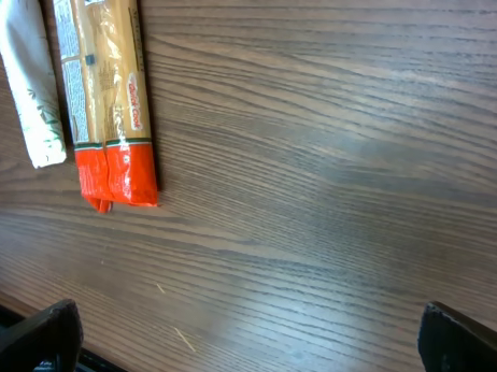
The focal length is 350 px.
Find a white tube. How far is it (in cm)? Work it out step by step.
Pixel: (13, 15)
Edges: (10, 85), (53, 72)
Size in pixels = sqrt((53 - 10)^2 + (85 - 72)^2) = 45 px
Real size ≈ 4.2 cm
Depth = focal length * real size / size in pixels = 350 * 4.2 / 45 = 32.7 cm
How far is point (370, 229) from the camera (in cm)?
28.1
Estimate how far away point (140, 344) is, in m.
0.390
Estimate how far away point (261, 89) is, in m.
0.295
